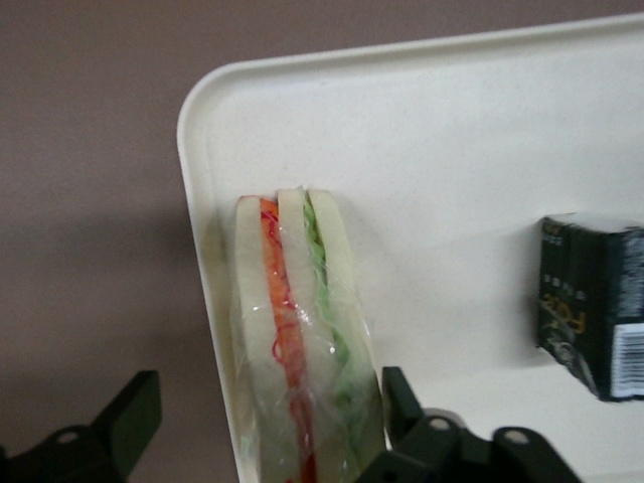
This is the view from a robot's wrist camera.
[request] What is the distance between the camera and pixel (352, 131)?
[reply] Approximately 19.8 centimetres
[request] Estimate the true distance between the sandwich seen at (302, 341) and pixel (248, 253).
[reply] Approximately 4.7 centimetres
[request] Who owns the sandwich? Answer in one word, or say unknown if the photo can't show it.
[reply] Unknown
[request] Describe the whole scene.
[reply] A wrapped sandwich with red and green fillings lies on a white tray with rounded corners, and a dark box with a barcode sits to its right. The tray rests on a plain brownish surface. Black gripper fingers reach in from the bottom of the view.
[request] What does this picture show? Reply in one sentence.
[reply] It shows a plastic-wrapped sandwich and a small dark box on a white tray, with a black gripper at the bottom edge.
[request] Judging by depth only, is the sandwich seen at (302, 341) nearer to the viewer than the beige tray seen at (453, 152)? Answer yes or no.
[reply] Yes
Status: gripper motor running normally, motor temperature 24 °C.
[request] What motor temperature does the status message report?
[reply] 24 °C
